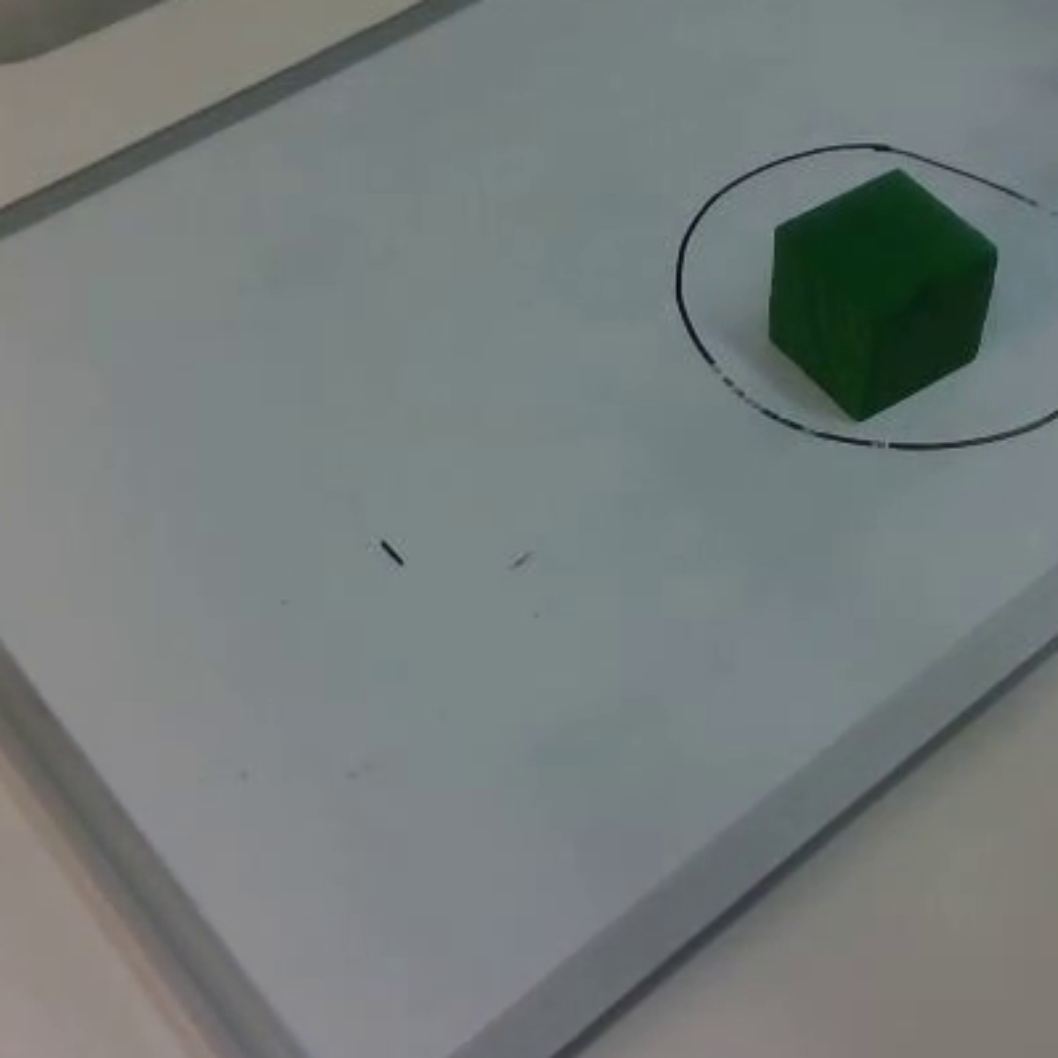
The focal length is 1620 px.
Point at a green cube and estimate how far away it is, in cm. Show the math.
Position in the image: (884, 293)
Endpoints: (774, 346), (987, 239)
Apparent size = sqrt((987 - 774)^2 + (346 - 239)^2) = 238 px
Actual size: about 7.6 cm
Depth = focal length * actual size / apparent size = 1620 * 7.6 / 238 = 51.7 cm
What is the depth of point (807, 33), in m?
0.67
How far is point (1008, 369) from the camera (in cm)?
53.6
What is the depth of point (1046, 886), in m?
0.42
